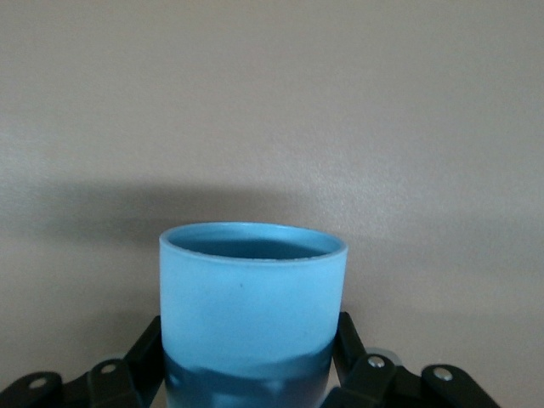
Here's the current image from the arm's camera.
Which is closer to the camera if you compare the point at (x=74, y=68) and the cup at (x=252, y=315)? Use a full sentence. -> Of the point at (x=74, y=68) and the cup at (x=252, y=315), the one in front from the camera's view is the cup at (x=252, y=315).
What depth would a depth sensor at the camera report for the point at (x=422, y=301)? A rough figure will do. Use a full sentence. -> The camera's distance to the point at (x=422, y=301) comes out to 18cm.
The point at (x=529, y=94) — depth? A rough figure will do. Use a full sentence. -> The estimated depth of the point at (x=529, y=94) from the camera is 18cm.
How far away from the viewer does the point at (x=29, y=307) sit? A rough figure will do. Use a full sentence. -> In camera coordinates, the point at (x=29, y=307) has a depth of 17cm.
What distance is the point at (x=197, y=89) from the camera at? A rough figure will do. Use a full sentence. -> The range from the camera to the point at (x=197, y=89) is 18cm.
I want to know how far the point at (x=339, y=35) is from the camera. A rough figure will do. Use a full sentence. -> The estimated depth of the point at (x=339, y=35) from the camera is 18cm.
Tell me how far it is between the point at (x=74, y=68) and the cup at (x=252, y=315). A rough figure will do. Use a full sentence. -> A string stretched from the point at (x=74, y=68) to the cup at (x=252, y=315) would measure 16cm.
